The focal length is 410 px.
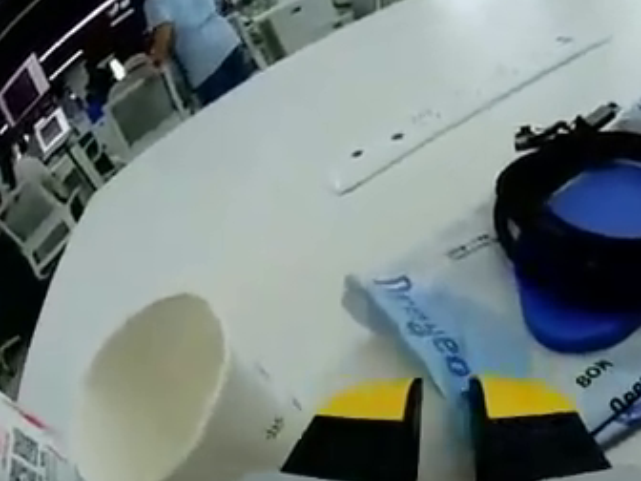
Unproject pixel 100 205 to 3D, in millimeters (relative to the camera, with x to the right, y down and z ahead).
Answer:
(-423, -54, 679)

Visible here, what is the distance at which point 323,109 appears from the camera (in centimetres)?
42.3

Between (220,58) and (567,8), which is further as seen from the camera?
(220,58)

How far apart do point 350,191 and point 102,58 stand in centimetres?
306.3

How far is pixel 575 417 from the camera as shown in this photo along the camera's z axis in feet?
0.228

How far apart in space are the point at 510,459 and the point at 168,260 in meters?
0.331

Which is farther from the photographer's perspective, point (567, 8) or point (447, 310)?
point (567, 8)

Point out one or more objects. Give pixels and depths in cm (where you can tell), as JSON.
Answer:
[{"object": "white paper cup", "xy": [174, 405], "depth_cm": 12.8}, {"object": "white table", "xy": [355, 23]}, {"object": "long white strip", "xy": [470, 90], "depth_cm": 30.1}, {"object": "blue-and-white plastic bag", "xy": [441, 319], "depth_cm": 14.9}, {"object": "coiled black cable", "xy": [617, 224]}]

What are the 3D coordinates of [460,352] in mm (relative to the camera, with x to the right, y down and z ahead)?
(48, 41, 134)

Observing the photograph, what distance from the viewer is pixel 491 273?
6.22 inches

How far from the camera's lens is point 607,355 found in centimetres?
10.9

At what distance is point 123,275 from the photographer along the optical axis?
1.250ft

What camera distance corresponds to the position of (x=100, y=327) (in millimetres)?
332

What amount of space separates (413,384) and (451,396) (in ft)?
0.089

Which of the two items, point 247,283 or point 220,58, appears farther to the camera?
point 220,58

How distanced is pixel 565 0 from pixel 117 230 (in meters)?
0.660

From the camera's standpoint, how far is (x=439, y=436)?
13.1 centimetres

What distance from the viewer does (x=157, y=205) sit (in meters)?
0.474
